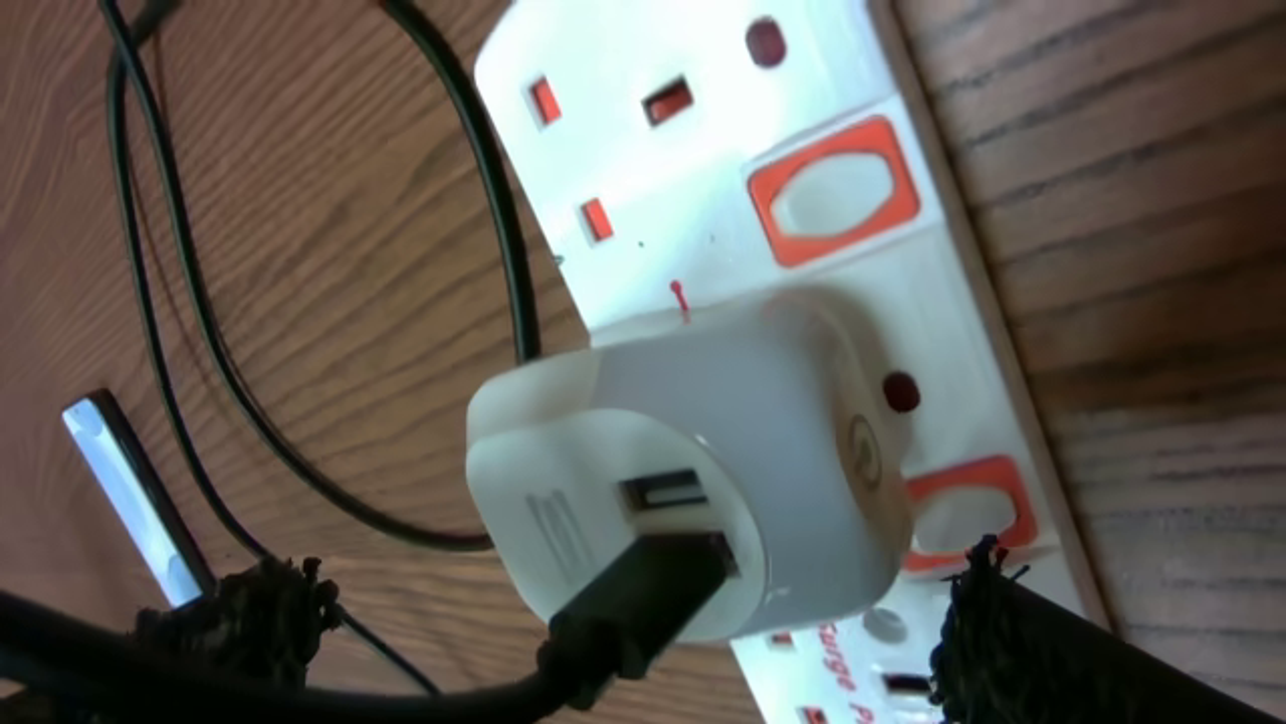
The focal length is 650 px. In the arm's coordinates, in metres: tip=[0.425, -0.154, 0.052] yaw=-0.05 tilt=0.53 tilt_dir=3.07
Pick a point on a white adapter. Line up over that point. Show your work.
White adapter: at (704, 425)
Spot straight below the gripper: (775, 424)
Error right in the image ≈ 0.009 m (measured in the arm's xy plane; from this camera angle, the point appears left of the landing spot)
Error up in the image ≈ 0.032 m
Image right, in the arm's axes = (cos(yaw), sin(yaw)) = (cos(-0.05), sin(-0.05)) = (0.999, -0.050)
Image up, in the arm's axes = (-sin(yaw), cos(yaw)) = (0.050, 0.999)
Move = error right * image right + error up * image up = 0.009 * (0.999, -0.050) + 0.032 * (0.050, 0.999) = (0.011, 0.032) m
New position = tip + move = (0.425, -0.154) + (0.011, 0.032) = (0.436, -0.122) m
Length of the move = sqrt(0.011^2 + 0.032^2) = 0.034 m
Lined up to begin with (within 0.02 m)? 0.034 >= 0.02, so no
